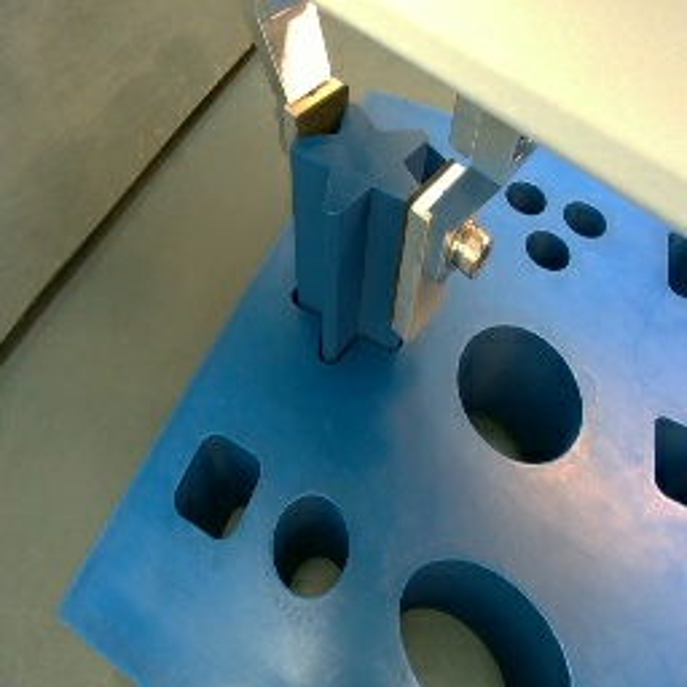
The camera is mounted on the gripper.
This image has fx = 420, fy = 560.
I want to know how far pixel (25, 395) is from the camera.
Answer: Roughly 20.3 centimetres.
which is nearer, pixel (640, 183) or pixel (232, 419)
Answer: Pixel (640, 183).
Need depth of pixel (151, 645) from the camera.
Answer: Roughly 10.8 centimetres.
